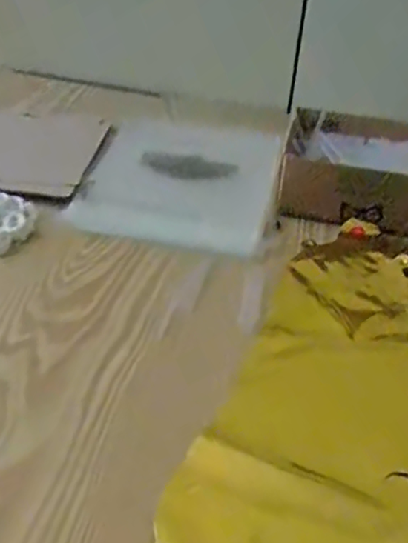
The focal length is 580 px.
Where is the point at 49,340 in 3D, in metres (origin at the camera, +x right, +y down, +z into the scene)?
(-0.130, 0.058, 0.482)

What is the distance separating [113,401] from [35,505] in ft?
0.305

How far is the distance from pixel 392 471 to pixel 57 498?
0.744 ft

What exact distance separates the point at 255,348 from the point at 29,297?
20.8 cm

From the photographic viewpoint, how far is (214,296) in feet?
1.744

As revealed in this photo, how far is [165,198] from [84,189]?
92 mm

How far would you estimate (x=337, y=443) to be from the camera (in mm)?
415

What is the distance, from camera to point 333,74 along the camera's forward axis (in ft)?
2.659

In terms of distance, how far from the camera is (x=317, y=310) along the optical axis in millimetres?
519

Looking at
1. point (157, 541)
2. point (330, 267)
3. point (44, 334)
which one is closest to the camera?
point (157, 541)

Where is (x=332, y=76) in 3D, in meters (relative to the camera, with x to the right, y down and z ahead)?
(0.181, -0.276, 0.814)

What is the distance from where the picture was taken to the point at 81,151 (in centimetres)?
88.7

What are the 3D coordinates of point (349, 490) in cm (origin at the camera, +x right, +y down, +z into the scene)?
(9.7, 14.6, 39.2)

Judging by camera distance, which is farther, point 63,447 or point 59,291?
point 59,291

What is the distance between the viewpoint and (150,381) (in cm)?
45.4

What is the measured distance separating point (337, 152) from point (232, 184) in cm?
12.7

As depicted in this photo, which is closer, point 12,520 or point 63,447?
point 12,520

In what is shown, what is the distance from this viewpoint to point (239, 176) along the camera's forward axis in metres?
0.682

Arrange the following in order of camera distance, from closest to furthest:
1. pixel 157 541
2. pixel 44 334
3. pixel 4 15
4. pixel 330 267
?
pixel 157 541, pixel 44 334, pixel 330 267, pixel 4 15

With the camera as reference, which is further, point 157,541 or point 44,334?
point 44,334

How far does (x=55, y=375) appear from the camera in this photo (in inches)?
17.93

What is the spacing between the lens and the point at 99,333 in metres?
0.493

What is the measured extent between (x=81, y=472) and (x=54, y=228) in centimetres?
28.8
